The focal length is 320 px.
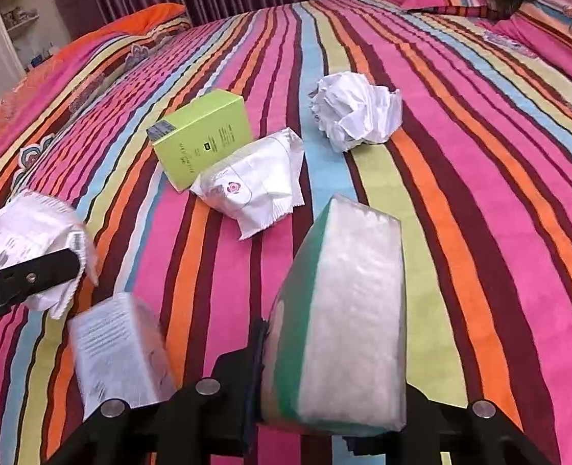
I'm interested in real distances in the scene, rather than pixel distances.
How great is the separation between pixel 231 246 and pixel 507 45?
2.019ft

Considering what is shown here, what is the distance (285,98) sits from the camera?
33.9 centimetres

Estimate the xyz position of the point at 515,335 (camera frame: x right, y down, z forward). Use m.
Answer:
(0.118, 0.052, 0.123)

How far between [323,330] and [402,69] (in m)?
0.39

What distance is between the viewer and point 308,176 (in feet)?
0.77

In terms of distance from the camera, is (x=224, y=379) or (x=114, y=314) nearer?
(x=224, y=379)

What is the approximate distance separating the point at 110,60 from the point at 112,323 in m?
0.89

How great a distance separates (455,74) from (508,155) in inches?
7.21

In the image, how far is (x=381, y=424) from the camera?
0.198 feet

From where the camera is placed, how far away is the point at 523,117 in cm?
24.1

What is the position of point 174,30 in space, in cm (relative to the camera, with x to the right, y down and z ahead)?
(-49.7, -89.5, 111.1)

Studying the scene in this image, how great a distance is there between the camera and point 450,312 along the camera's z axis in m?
0.14

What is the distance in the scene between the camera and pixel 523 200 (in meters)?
0.17

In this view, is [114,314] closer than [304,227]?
Yes

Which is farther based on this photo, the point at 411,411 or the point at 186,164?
the point at 186,164

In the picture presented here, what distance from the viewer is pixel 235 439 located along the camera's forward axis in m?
0.06

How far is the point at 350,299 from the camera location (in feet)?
0.26

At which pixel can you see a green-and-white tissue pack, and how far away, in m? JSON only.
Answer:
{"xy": [343, 319], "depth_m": 0.076}
